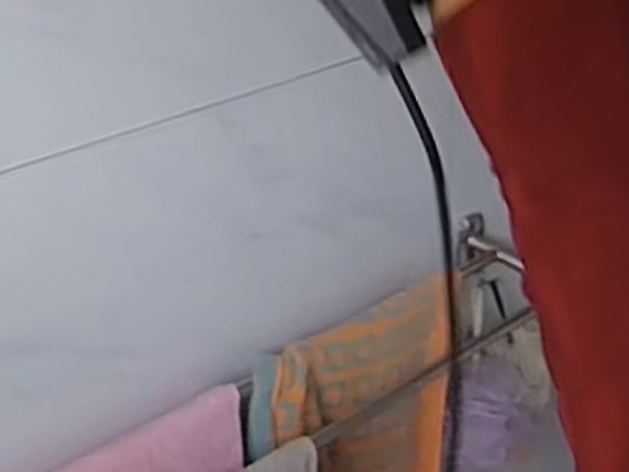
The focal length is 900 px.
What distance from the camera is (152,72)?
26.72 inches

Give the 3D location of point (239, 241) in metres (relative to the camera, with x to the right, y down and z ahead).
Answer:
(-0.069, 0.005, 0.835)

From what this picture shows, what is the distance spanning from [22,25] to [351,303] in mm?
420

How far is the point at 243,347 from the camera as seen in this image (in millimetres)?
878

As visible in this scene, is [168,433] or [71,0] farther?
[168,433]

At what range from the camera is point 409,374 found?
972 mm

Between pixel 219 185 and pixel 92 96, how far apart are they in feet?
0.546

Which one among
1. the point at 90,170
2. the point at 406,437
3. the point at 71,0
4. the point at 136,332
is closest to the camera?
the point at 71,0

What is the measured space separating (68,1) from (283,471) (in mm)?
431

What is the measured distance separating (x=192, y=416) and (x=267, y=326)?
128 millimetres

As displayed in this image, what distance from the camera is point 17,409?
758 millimetres

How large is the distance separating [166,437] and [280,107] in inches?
12.11

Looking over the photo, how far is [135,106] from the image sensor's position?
68.6 centimetres

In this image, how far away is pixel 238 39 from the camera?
26.85 inches

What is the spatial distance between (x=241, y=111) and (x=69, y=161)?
0.155 meters

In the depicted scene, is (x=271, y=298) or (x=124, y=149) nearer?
(x=124, y=149)

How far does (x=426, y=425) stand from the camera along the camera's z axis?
3.361ft

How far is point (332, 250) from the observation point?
0.868 metres

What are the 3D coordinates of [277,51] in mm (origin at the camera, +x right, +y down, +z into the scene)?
(-28, -141, 691)

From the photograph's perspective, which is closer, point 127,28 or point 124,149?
point 127,28

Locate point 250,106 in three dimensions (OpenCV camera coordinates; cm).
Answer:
(-5.5, -11.2, 77.7)

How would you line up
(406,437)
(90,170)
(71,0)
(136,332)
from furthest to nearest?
(406,437), (136,332), (90,170), (71,0)

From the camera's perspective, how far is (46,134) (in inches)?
26.07
